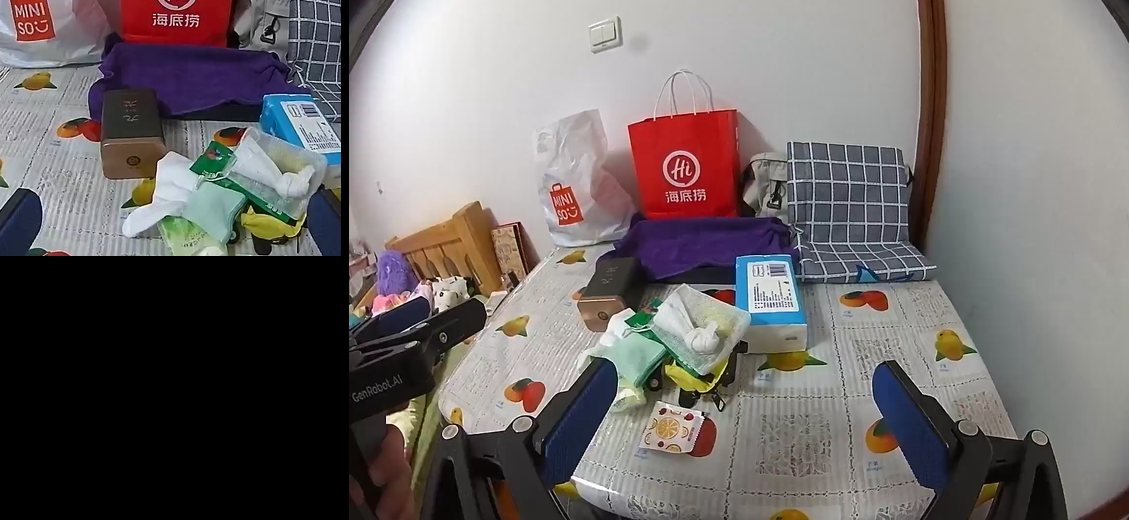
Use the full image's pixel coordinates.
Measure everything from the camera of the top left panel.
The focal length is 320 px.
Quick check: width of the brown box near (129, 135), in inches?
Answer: 3.1 inches.
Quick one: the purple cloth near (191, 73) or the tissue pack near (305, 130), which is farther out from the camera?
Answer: The purple cloth.
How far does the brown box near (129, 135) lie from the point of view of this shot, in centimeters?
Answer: 38.8 centimeters.
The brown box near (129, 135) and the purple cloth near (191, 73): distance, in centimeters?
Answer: 28.0 centimeters.
